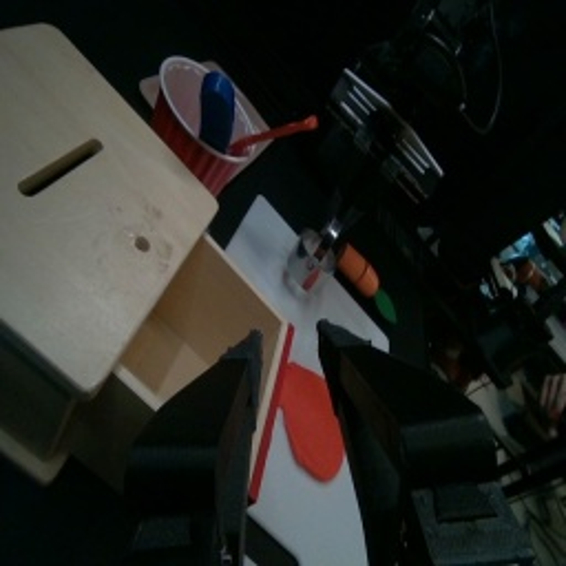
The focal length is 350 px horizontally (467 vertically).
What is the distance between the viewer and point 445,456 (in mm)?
59
